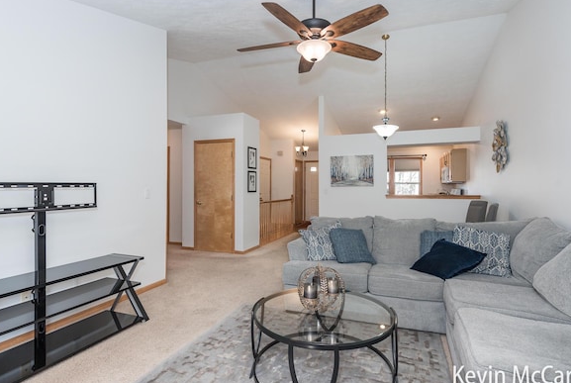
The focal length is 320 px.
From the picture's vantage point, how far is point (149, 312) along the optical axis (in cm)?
320

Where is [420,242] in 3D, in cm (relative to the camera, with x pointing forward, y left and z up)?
(321, -135, -52)

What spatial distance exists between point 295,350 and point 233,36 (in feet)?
12.6

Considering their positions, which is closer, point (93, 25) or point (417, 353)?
point (417, 353)

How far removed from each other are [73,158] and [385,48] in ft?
14.7

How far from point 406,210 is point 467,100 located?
251 centimetres

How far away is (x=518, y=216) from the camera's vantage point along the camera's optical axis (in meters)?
3.61

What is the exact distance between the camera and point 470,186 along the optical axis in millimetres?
6213

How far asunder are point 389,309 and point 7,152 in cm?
313

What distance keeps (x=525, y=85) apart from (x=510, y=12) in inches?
46.2

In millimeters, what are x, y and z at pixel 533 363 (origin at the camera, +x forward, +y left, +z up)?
(1345, -1043, -723)

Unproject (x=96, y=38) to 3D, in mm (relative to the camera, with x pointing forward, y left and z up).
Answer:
(3239, 1900, 1542)

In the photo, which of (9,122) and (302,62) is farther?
(302,62)

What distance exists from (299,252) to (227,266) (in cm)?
195

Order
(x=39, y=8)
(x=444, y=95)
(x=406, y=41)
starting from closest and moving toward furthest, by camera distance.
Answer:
(x=39, y=8) < (x=406, y=41) < (x=444, y=95)

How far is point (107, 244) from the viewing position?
132 inches

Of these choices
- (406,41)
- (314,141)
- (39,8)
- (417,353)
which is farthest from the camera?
(314,141)

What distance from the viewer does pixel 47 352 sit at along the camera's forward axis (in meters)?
2.38

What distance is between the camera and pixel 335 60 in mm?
5383

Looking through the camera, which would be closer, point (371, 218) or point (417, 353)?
point (417, 353)

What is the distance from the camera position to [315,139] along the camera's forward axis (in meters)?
8.90

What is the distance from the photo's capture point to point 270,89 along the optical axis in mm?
6323

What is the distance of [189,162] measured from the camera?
6.13m
